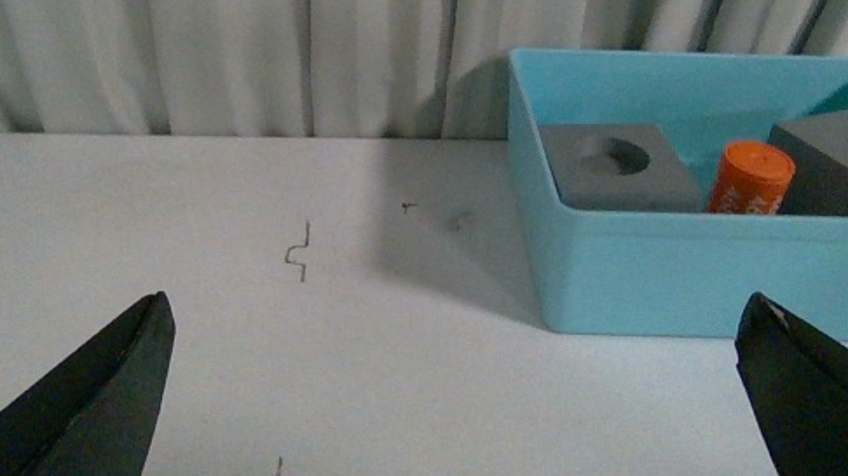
How far ahead of the fingertips, along the gripper's axis, is the box at <667, 274>?
Answer:
Approx. 0.245 meters
Sideways, where's the box at <667, 274> compared to the fingertips?
Answer:
Right 0.164 meters
